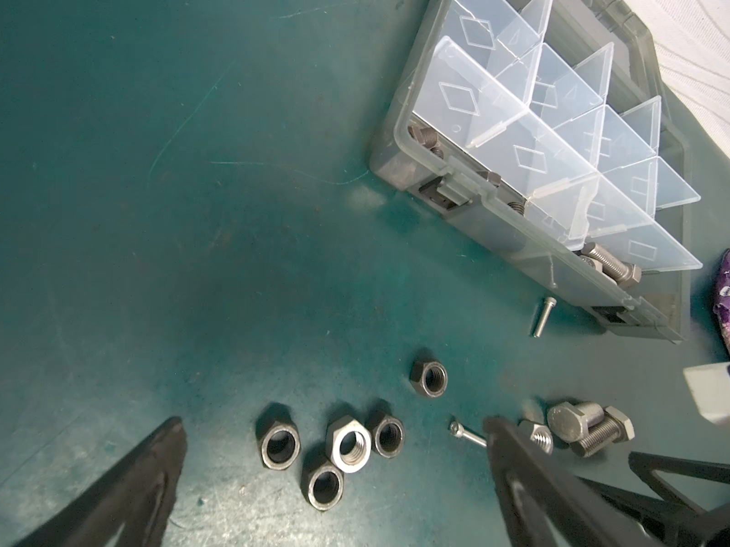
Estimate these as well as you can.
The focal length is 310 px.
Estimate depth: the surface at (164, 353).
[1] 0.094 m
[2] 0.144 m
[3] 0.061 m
2

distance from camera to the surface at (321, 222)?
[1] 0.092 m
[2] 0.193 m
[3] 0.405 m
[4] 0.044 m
2

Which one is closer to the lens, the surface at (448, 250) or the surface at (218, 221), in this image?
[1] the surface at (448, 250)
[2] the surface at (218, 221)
2

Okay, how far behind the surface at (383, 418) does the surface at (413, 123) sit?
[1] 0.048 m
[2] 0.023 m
1

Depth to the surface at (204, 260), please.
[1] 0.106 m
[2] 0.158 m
2

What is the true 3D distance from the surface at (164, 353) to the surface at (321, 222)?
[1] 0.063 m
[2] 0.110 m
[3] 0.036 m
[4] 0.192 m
2

